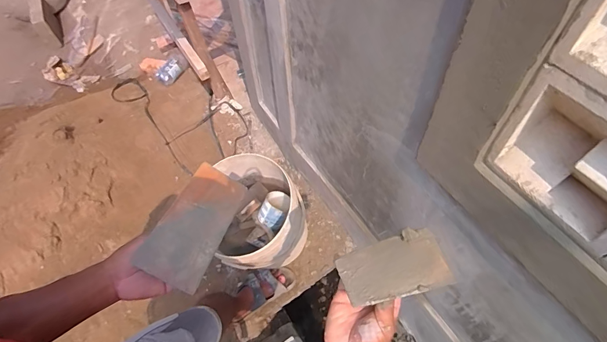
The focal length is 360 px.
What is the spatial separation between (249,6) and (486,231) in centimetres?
87.6

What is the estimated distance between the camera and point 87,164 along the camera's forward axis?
128.0 cm

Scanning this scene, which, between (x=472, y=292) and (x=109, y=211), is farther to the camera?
(x=109, y=211)

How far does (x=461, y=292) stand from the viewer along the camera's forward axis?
2.726 ft

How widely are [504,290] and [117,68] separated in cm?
195.6

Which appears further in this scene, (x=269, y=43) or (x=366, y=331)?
(x=269, y=43)

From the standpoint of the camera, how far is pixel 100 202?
126.0cm

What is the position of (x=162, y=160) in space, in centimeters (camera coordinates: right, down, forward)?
(-55.8, -4.2, 142.5)

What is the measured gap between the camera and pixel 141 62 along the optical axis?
6.020ft

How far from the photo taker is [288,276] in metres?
1.22

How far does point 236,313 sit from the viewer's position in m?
1.13

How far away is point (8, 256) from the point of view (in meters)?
1.14

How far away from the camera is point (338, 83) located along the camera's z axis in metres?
0.85

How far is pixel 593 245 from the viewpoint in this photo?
473 millimetres

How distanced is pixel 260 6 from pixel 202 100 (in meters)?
0.70

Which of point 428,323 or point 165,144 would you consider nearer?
point 428,323

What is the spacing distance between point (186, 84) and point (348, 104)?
1101 mm

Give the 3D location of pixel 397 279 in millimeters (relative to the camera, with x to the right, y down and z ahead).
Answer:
(104, 119, 398)

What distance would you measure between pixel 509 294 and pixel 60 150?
4.484 ft

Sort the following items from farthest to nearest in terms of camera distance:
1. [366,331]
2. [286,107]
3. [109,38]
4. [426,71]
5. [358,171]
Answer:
[109,38]
[286,107]
[358,171]
[426,71]
[366,331]

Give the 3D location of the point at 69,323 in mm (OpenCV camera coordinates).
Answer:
(-282, 184, 434)

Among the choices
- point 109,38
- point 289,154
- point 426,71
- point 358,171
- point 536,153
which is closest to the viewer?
point 536,153

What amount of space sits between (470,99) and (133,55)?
72.33 inches
